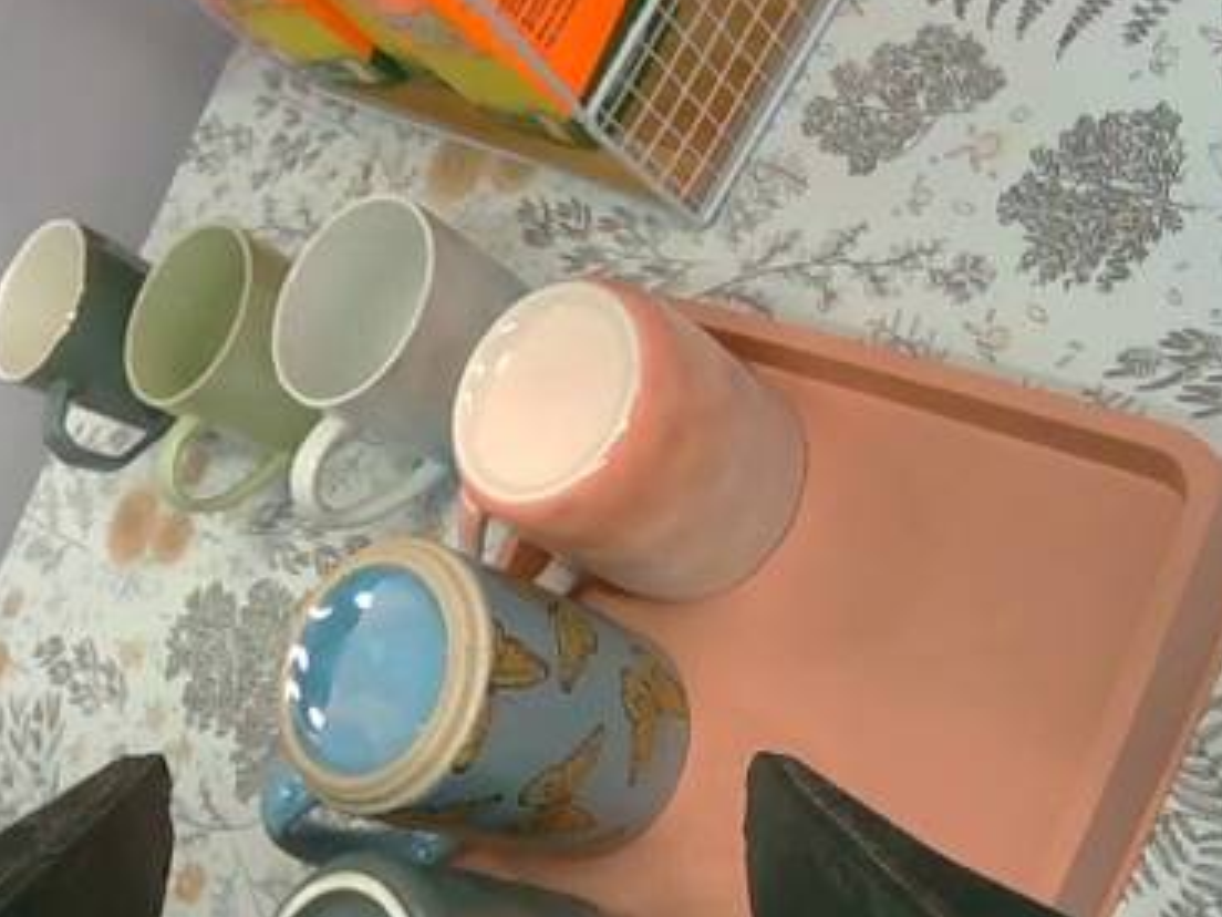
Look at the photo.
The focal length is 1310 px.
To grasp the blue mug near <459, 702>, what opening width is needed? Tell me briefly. The blue mug near <459, 702>: about 8.2 centimeters.
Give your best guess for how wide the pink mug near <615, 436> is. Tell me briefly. I'd say 11.5 centimeters.
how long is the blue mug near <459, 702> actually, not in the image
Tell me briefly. I'd guess 13.5 centimeters.
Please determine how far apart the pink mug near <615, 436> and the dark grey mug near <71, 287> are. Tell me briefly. Looks like 34.4 centimeters.
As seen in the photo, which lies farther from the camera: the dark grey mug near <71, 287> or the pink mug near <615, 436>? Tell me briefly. It would be the dark grey mug.
